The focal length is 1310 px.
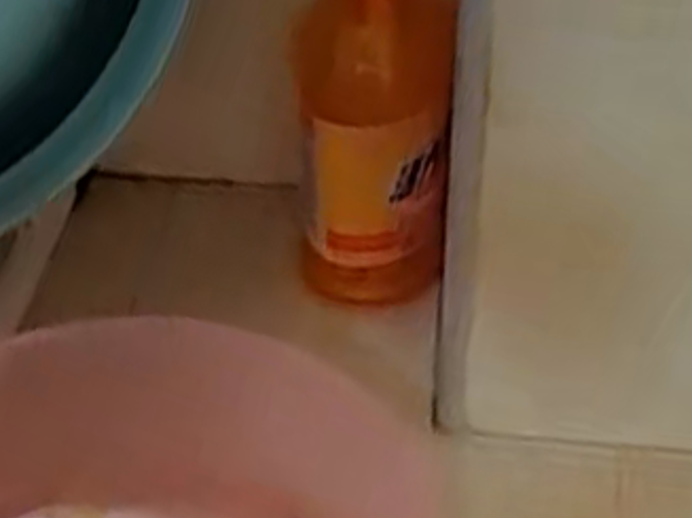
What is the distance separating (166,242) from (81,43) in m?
0.277

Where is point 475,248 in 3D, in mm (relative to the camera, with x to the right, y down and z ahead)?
(71, -6, 743)

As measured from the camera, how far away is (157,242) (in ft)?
3.025

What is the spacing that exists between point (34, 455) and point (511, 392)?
29.5 cm

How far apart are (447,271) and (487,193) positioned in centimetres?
7.7

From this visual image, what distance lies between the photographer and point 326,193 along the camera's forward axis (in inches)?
31.23

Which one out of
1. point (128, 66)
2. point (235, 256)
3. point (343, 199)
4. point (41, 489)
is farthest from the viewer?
point (235, 256)

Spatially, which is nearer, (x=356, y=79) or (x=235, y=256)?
(x=356, y=79)

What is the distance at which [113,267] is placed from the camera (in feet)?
3.067

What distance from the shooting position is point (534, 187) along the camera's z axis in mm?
694

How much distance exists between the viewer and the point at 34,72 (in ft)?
2.259

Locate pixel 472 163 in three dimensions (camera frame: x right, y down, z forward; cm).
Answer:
(6.4, -4.9, 68.1)

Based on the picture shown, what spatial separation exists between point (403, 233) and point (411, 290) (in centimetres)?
5.1

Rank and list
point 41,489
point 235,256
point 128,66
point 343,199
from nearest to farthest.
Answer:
1. point 128,66
2. point 41,489
3. point 343,199
4. point 235,256

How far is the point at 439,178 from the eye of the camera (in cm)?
76.7

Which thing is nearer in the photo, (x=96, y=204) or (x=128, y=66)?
(x=128, y=66)

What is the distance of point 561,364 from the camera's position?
79.9 centimetres

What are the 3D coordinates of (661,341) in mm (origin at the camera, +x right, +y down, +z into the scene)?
(180, 48, 775)

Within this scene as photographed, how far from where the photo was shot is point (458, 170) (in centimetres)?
68.9

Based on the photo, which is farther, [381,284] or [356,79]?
[381,284]

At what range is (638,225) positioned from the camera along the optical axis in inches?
28.23

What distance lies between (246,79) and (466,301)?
0.233 m

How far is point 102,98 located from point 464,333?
27.4 cm
